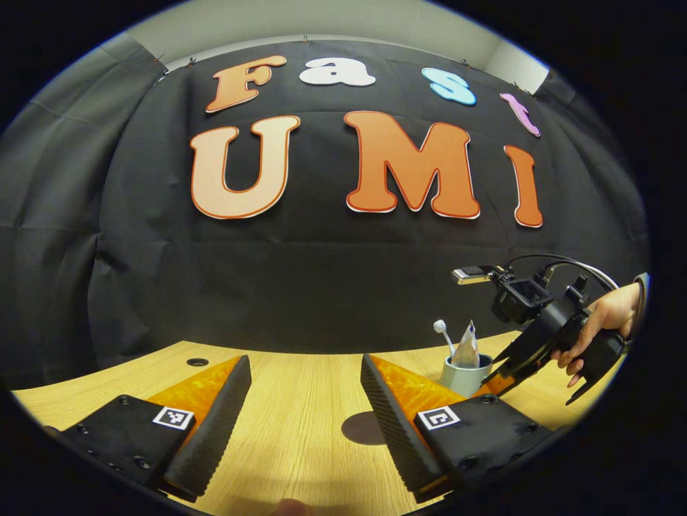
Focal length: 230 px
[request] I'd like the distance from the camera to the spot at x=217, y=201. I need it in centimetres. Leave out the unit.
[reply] 50.2
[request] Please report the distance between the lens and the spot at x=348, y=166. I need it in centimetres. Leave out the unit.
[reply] 52.7
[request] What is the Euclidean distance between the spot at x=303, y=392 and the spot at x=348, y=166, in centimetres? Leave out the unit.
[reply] 58.7
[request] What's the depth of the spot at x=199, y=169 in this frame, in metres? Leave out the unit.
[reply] 0.493
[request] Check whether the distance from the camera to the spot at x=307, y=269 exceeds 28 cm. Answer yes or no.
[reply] Yes
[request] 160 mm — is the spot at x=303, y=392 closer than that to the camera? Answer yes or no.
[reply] No
